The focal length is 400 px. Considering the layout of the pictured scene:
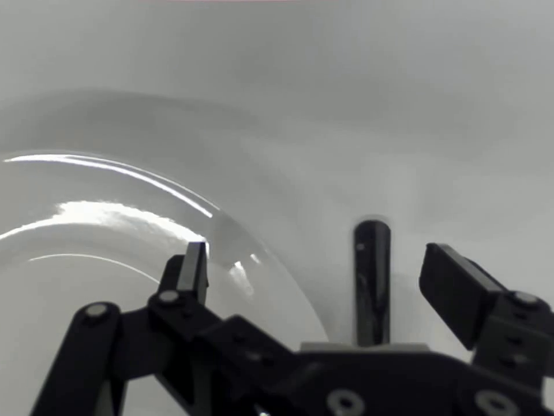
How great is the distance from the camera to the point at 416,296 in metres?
0.187

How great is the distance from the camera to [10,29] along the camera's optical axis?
178mm

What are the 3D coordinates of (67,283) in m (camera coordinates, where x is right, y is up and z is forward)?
(-0.103, -0.037, 0.185)

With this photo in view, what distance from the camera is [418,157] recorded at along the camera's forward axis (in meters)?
0.181

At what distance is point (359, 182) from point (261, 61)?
70mm

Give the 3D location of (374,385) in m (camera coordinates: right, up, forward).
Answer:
(0.018, -0.034, 0.078)

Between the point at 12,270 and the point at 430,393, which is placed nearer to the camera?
the point at 430,393

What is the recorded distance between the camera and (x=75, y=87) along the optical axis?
18.1cm

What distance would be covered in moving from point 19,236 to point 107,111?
0.075 m

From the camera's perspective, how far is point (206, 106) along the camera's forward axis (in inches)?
7.11

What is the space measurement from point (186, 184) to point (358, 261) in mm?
87

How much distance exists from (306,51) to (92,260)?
0.460 feet

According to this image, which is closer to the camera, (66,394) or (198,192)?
(66,394)

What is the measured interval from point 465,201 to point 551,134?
4.3 centimetres

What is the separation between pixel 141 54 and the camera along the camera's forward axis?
0.586ft

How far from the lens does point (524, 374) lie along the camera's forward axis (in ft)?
0.279

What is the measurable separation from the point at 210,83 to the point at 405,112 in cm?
8.8

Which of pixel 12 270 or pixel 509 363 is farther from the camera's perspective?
pixel 12 270

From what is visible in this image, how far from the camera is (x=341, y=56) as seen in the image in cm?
17.8

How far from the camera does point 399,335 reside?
0.188 metres

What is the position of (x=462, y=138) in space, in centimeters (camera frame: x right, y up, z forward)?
(7.9, 3.0, 18.0)
